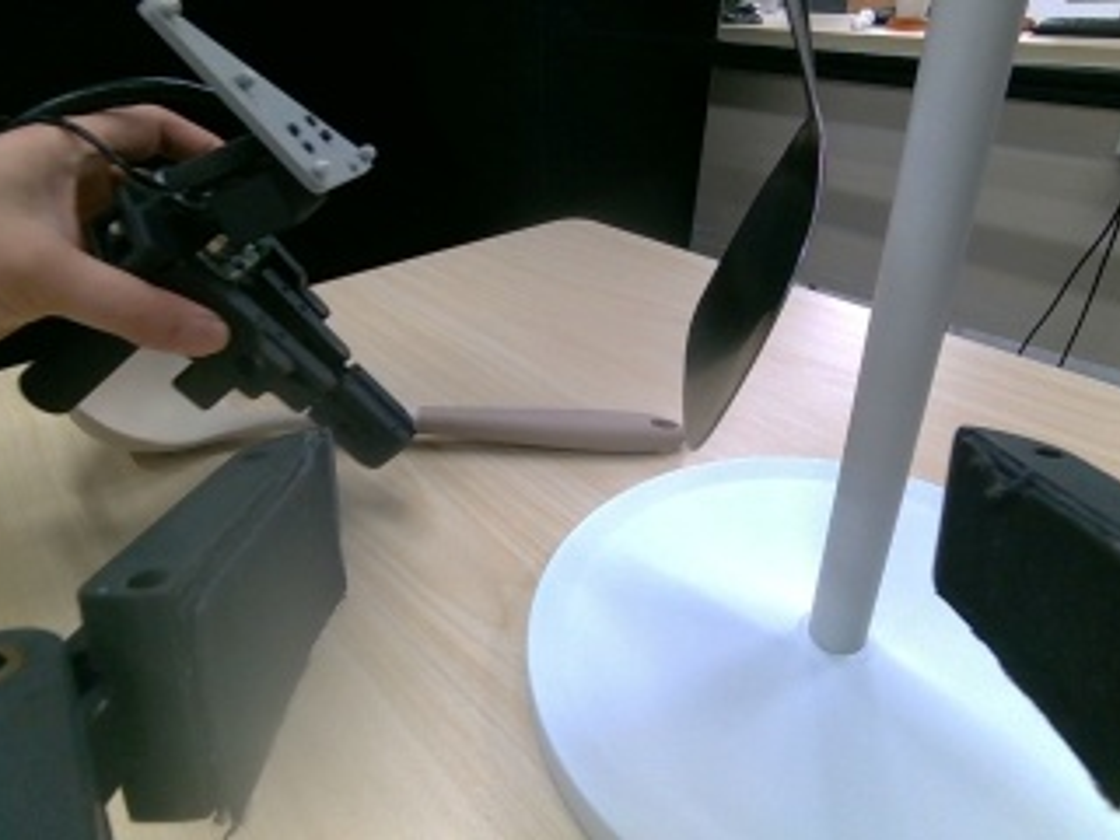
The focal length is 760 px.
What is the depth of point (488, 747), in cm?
22.8
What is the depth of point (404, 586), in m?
0.288
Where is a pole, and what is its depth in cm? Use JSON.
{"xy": [901, 316], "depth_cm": 18.5}
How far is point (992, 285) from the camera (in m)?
1.352
